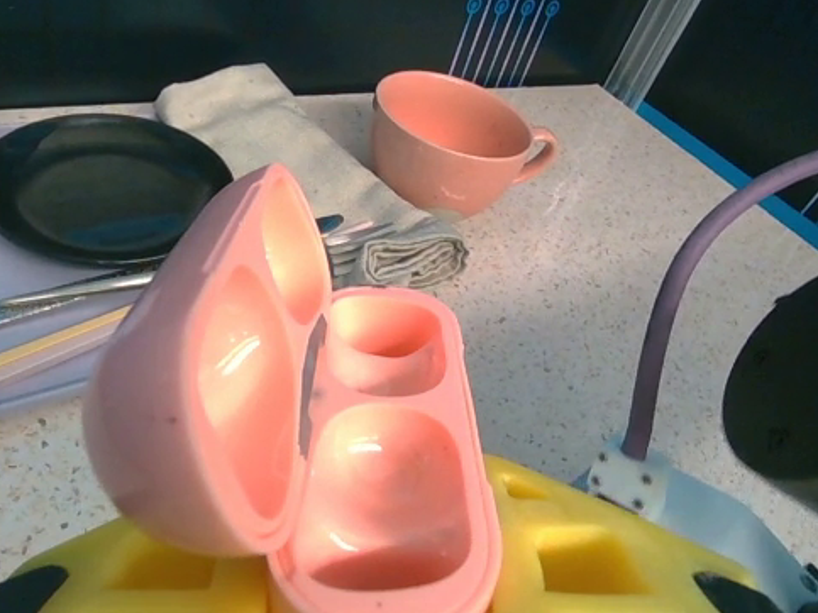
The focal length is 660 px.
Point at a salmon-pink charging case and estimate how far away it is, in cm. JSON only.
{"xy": [287, 419], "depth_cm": 7.0}
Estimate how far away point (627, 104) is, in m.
0.815
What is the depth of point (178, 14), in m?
0.491
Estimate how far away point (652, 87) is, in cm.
80.9
